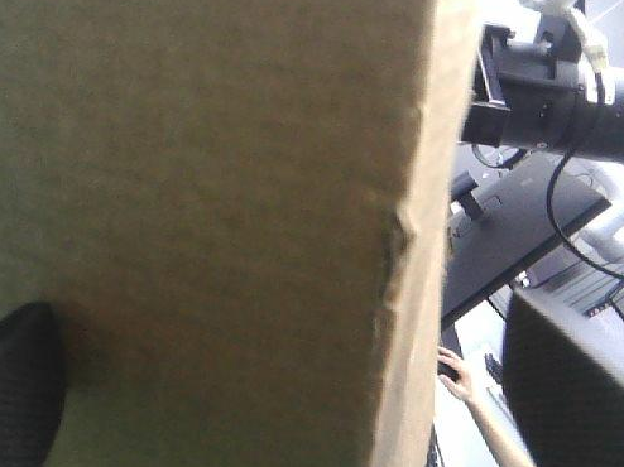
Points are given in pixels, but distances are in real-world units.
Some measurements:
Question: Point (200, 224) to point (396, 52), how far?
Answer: 4.1 cm

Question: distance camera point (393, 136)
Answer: 8.5 cm

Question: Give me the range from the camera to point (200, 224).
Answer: 10.0 cm

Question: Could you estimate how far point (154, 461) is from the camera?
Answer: 12.1 cm

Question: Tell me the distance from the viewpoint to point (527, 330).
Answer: 11.2 cm

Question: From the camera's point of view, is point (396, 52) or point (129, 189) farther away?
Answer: point (129, 189)

